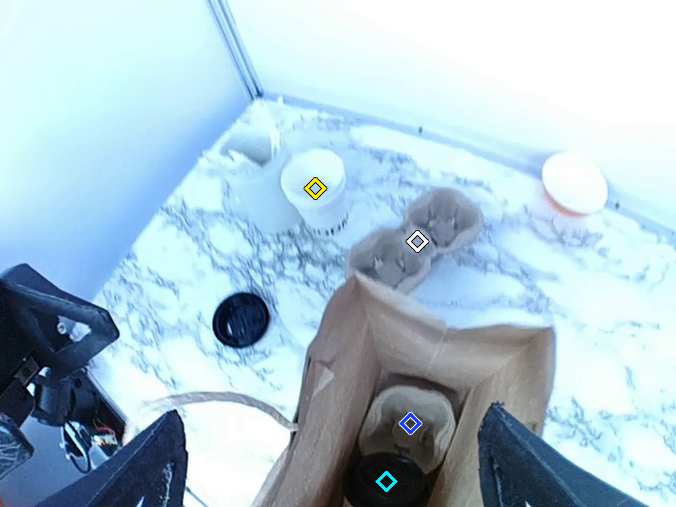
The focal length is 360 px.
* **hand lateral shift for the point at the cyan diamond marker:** right: 5.2 centimeters
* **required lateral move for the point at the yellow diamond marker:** left
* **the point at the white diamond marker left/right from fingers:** right: 12.3 centimeters
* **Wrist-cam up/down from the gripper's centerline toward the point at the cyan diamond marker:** down
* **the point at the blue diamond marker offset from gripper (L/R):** right: 9.9 centimeters
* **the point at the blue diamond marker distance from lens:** 40.6 centimeters
